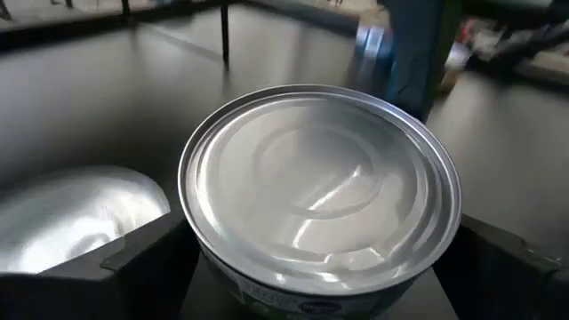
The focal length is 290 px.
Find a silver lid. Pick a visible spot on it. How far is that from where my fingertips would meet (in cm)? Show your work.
Where the fingertips would meet: at (313, 213), depth ≈ 11.0 cm
Silver lid: at (318, 180), depth ≈ 8.8 cm
Forward = object depth - fingertip depth = 8.8 - 11.0 = -2.2 cm
Right of the fingertips ≈ 0.0 cm
Down from the fingertips ≈ -1.4 cm
Straight-line distance = √(forward² + right² + down²) = √((-2.2)² + 0.0² + (-1.4)²) = 2.6 cm
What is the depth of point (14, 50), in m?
0.342
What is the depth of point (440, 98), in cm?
36.7
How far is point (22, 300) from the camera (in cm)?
4.0
